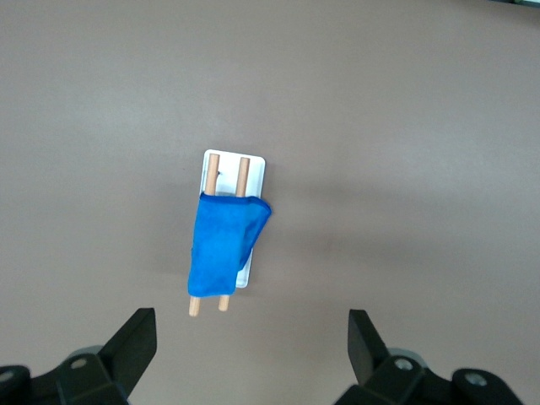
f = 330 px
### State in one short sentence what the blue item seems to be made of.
It seems to be made of soft fabric.

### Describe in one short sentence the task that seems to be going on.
The robot seems to be handling or arranging a small stack of items on a plain surface, perhaps about to pick one up.

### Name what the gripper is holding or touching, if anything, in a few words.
Nothing; the gripper is empty.

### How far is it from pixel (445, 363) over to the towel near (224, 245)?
approx 518 mm

